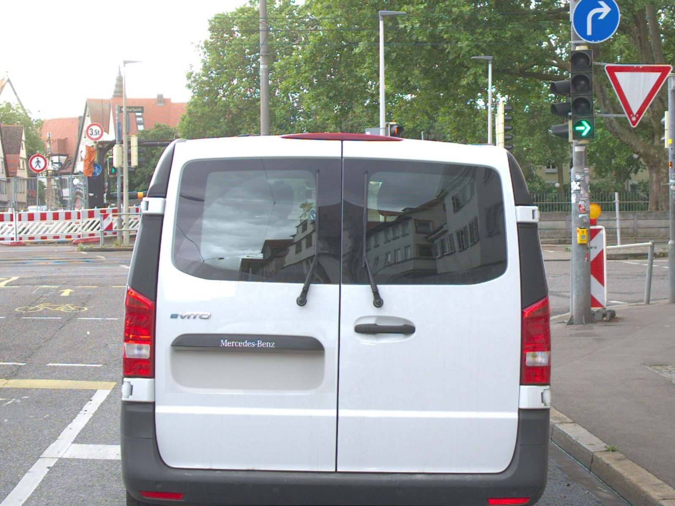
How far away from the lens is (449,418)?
584cm

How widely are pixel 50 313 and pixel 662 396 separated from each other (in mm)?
9646

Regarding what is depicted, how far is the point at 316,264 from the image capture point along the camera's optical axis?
5.85 m

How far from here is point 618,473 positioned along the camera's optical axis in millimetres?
8302

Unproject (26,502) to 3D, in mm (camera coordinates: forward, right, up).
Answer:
(7588, -1636, -1303)

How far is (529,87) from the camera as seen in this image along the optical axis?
4886 cm

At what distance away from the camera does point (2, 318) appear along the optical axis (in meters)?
17.8

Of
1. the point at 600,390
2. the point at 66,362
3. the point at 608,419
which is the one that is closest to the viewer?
the point at 608,419

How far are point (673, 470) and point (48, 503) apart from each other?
348cm

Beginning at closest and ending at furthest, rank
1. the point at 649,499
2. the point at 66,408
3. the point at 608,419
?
the point at 649,499 < the point at 608,419 < the point at 66,408

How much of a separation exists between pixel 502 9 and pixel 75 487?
116 feet

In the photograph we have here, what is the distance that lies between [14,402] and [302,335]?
5780 millimetres

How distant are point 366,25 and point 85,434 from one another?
135ft

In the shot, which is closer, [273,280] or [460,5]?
[273,280]

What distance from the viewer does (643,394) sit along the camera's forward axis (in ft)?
37.6

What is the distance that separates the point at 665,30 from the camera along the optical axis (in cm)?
4905

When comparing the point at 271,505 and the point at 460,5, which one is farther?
the point at 460,5

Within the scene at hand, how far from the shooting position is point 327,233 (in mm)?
5773

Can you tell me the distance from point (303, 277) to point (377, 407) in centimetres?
60

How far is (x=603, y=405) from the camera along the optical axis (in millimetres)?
10775

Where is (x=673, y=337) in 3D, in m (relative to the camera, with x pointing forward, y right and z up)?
(15.87, 3.68, -0.92)

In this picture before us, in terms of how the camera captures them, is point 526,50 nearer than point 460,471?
No

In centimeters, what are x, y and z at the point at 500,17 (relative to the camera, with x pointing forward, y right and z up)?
(4161, 469, 672)
